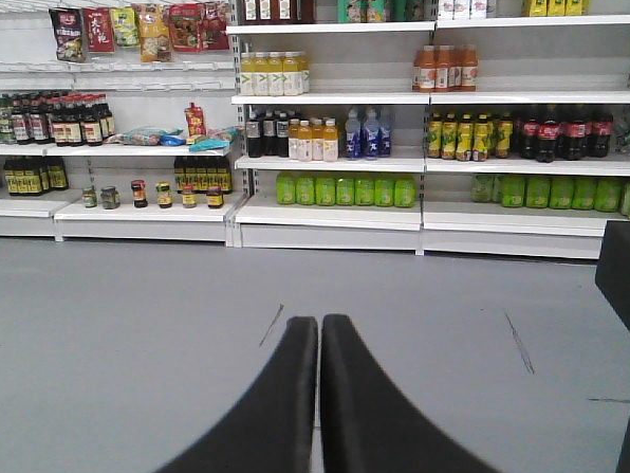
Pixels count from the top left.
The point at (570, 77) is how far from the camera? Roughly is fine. Roughly 234 cm
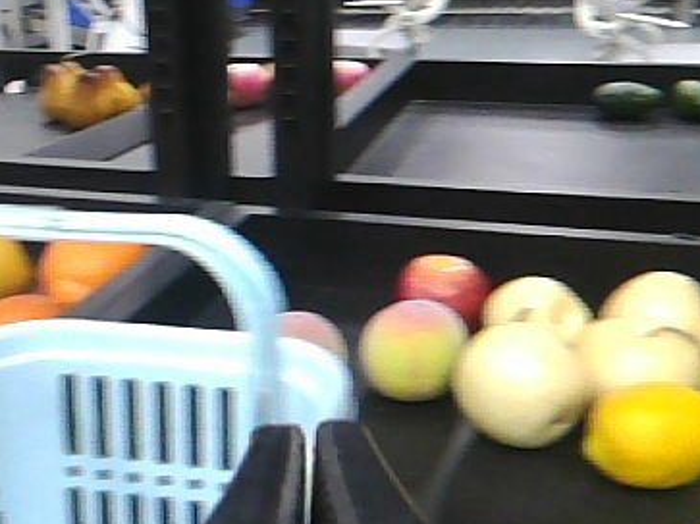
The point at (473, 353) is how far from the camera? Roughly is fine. Roughly 65 cm
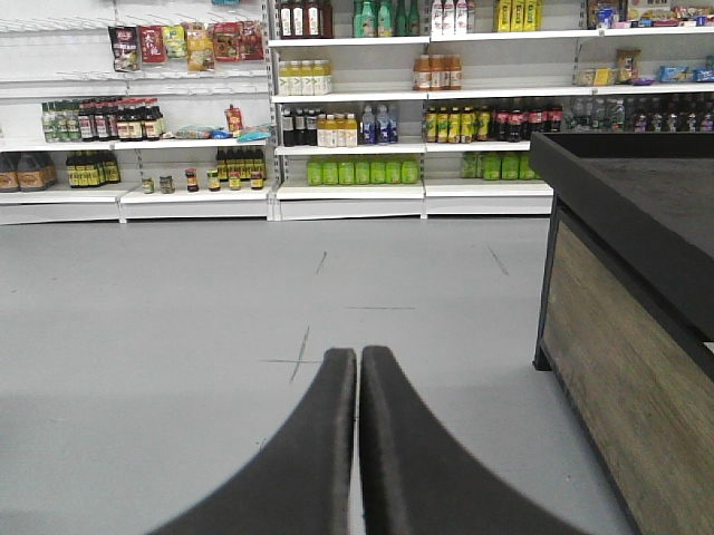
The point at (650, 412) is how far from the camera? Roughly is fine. Roughly 102 cm
